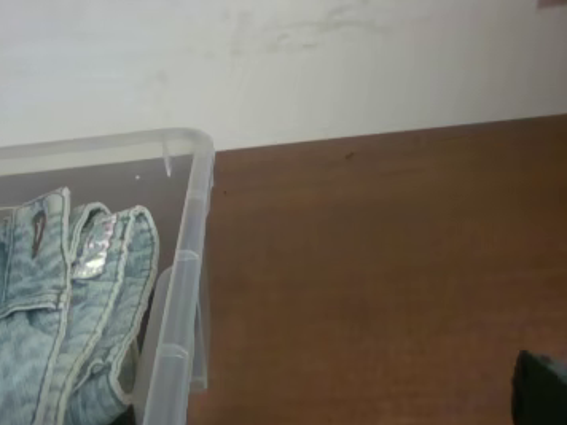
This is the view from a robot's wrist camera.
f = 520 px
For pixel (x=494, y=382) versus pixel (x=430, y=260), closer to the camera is pixel (x=494, y=382).
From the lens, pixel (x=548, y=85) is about 628 millimetres away.
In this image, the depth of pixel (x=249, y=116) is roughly 605 millimetres.
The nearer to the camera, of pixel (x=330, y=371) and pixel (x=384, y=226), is pixel (x=330, y=371).
